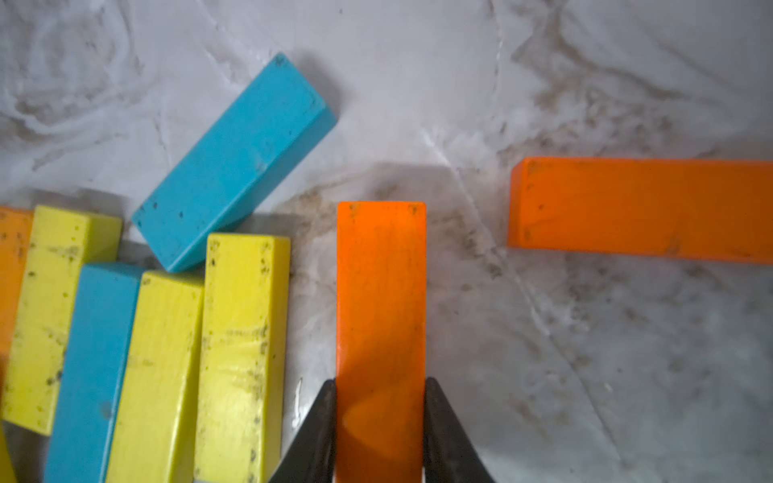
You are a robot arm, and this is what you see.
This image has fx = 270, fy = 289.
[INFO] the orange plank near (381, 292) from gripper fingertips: 0.036 m.
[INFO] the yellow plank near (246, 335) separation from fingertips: 0.056 m.
